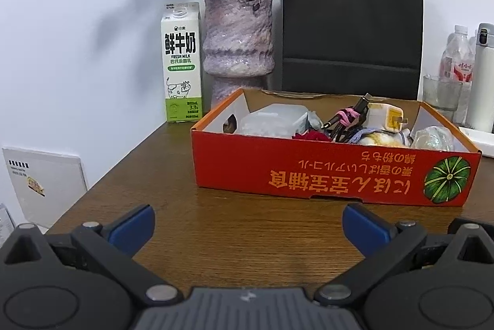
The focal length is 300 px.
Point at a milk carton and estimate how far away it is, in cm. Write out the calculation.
Location: (181, 66)
Edge pixels: (162, 63), (200, 62)
Size in the image = sqrt((200 - 162)^2 + (63 - 62)^2) = 38 px
True size ≈ 7.3 cm
Distance from the camera = focal length * true size / size in the image = 300 * 7.3 / 38 = 57.6 cm
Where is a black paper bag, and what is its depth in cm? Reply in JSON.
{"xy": [352, 22], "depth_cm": 47.2}
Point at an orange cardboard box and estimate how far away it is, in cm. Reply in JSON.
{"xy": [332, 173], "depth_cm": 29.6}
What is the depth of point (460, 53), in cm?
50.5
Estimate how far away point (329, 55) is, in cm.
49.4
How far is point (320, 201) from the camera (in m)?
0.312
